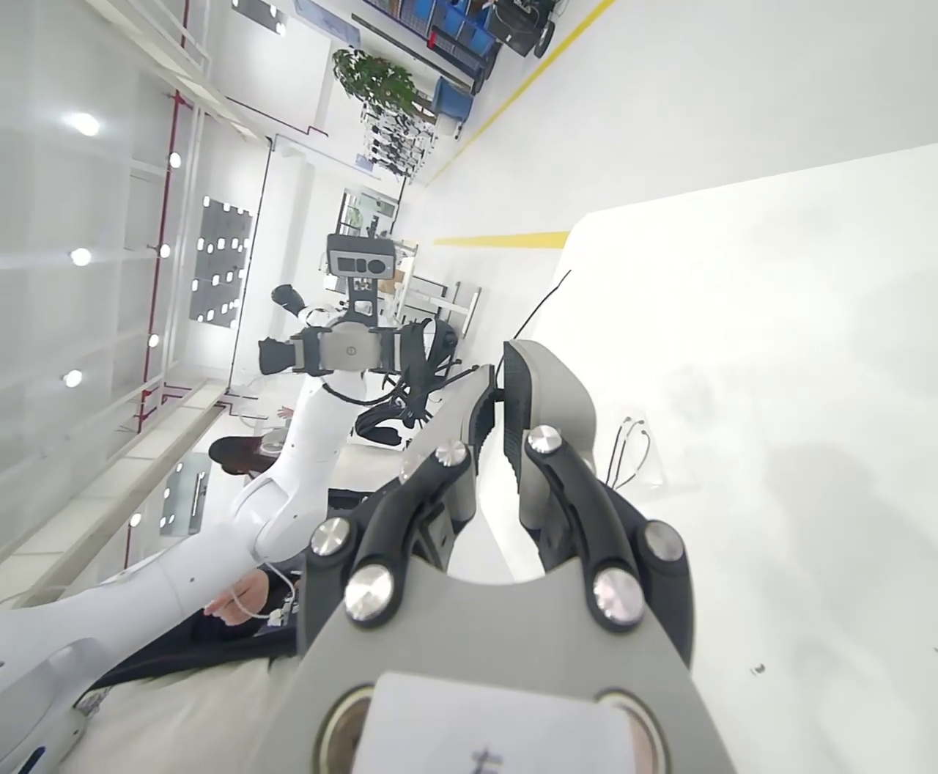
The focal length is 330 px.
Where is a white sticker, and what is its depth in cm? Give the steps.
Location: (425, 724)
Edges: (366, 723), (628, 723)
Size in pixels = 628 - 366 = 262 px
Real size: about 3.6 cm
Depth = focal length * real size / size in pixels = 330 * 3.6 / 262 = 4.5 cm
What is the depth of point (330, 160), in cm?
630.2
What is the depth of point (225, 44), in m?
5.162
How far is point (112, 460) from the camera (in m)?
4.812
